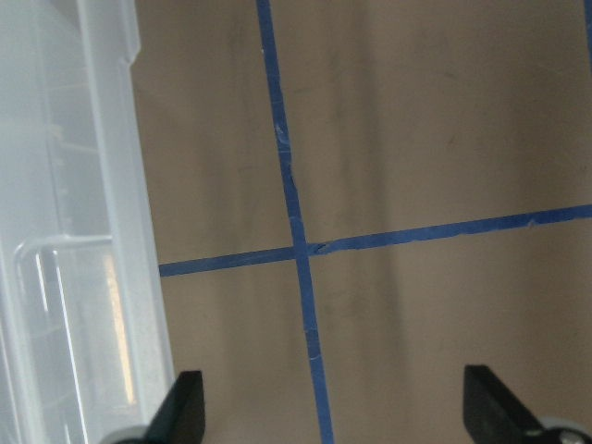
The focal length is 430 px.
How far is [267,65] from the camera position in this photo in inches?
12.69

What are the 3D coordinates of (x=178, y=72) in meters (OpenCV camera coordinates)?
(-0.090, -0.113, 0.324)

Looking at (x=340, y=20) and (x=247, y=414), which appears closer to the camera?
(x=340, y=20)

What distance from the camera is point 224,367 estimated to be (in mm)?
341

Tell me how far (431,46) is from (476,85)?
4.4cm

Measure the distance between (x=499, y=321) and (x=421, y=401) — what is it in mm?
88

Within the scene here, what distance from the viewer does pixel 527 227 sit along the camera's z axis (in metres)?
0.327

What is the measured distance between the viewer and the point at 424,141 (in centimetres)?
32.4

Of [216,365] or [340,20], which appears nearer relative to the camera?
[340,20]

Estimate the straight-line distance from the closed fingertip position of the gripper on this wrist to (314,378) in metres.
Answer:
0.192

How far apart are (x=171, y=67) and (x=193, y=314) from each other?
0.191 metres

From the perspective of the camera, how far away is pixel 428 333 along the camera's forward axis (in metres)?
0.335

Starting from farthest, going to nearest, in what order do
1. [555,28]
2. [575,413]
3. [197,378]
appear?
[575,413] → [555,28] → [197,378]

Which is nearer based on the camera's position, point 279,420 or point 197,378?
point 197,378

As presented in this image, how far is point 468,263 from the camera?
330mm

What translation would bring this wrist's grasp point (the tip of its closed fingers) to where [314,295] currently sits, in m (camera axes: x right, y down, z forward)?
(0.001, 0.000, 0.175)

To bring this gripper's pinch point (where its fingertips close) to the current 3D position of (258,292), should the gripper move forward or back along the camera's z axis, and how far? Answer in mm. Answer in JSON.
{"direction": "forward", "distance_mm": 176}

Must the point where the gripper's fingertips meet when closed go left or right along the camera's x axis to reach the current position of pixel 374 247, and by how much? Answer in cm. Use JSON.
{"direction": "right", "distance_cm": 4.7}

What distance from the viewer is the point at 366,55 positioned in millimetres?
320

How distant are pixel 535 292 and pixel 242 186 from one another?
9.41 inches

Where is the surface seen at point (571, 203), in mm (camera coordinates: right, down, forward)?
(207, -14, 324)

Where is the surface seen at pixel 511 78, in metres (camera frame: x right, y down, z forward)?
(0.158, -0.107, 0.318)

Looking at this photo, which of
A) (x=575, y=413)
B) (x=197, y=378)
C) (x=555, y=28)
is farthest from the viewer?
(x=575, y=413)

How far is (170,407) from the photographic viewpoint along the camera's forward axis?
120 mm

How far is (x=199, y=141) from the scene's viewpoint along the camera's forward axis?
328mm

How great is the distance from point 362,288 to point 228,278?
0.105 meters

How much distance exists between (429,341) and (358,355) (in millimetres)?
56
